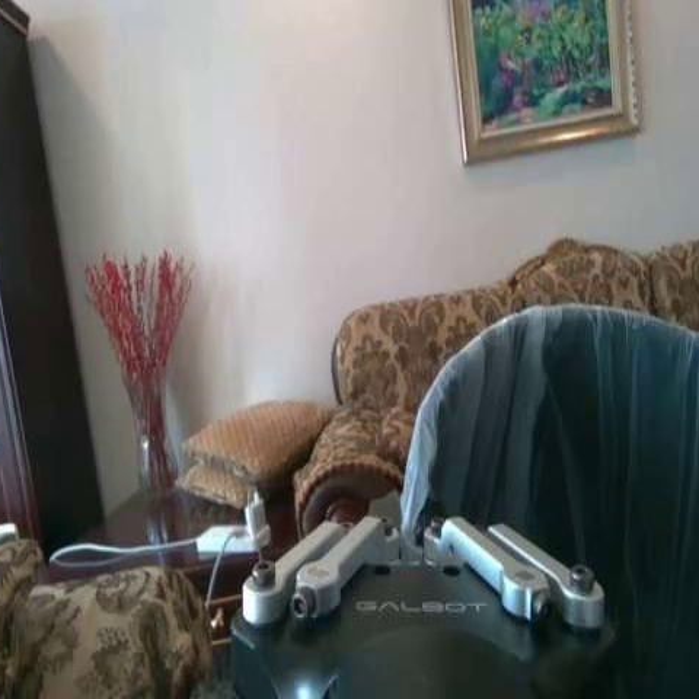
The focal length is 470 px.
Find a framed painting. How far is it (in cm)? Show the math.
Pixel: (545, 66)
Endpoints: (458, 81), (633, 68)
Size in pixels = √((633 − 458)² + (81 − 68)²) = 175 px
Actual size ≈ 78.6 cm
Distance from the camera = focal length × actual size ÷ size in pixels = 470 × 78.6 ÷ 175 = 211.1 cm
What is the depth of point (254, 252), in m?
2.08
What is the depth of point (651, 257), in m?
1.93
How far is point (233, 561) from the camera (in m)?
1.30
